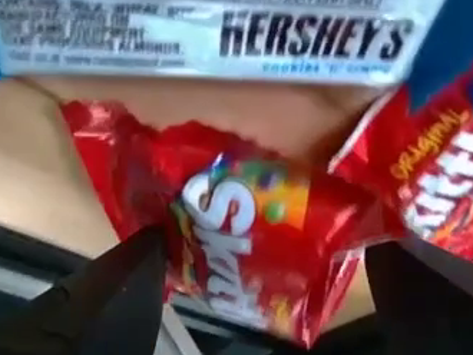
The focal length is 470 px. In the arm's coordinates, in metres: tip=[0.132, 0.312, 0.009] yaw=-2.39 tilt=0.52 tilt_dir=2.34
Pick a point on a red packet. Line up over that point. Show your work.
Red packet: pixel (248, 242)
Spot straight below the gripper: (273, 241)
Gap right in the picture ≈ -0.007 m
Gap up in the picture ≈ 0.013 m
Picture right, in the arm's axes = (cos(yaw), sin(yaw)) = (cos(-2.39), sin(-2.39)) = (-0.731, -0.683)
Picture up, in the arm's axes = (-sin(yaw), cos(yaw)) = (0.683, -0.731)
Move = gap right × picture right + gap up × picture up = -0.007 × (-0.731, -0.683) + 0.013 × (0.683, -0.731) = (0.014, -0.005) m
Goal = tip + move = (0.132, 0.312) + (0.014, -0.005) = (0.146, 0.307) m
Length of the move = √(0.014² + (-0.005)²) = 0.015 m
Lined up before the move (within 0.02 m)? 0.015 < 0.02, so yes
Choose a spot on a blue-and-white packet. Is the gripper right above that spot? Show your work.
Blue-and-white packet: pixel (220, 5)
Spot straight below the gripper: (273, 241)
Gap right in the picture ≈ -0.012 m
Gap up in the picture ≈ 0.056 m
Picture right, in the arm's axes = (cos(yaw), sin(yaw)) = (cos(-2.39), sin(-2.39)) = (-0.731, -0.683)
Picture up, in the arm's axes = (-sin(yaw), cos(yaw)) = (0.683, -0.731)
Move = gap right × picture right + gap up × picture up = -0.012 × (-0.731, -0.683) + 0.056 × (0.683, -0.731) = (0.047, -0.033) m
Goal = tip + move = (0.132, 0.312) + (0.047, -0.033) = (0.179, 0.279) m
Length of the move = √(0.047² + (-0.033)²) = 0.057 m
Lined up (within 0.02 m)? 0.057 ≥ 0.02, so no
